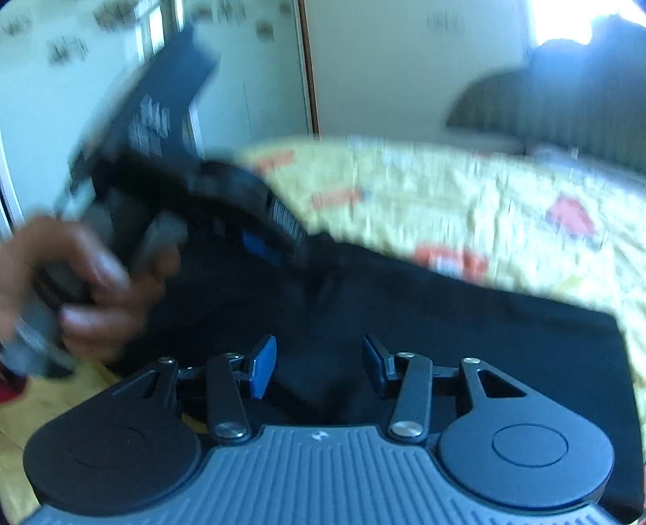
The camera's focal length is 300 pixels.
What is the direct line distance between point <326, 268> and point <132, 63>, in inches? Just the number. 41.4
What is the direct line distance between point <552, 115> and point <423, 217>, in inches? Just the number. 47.3
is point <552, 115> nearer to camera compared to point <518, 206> no
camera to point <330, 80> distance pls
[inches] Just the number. 54.9
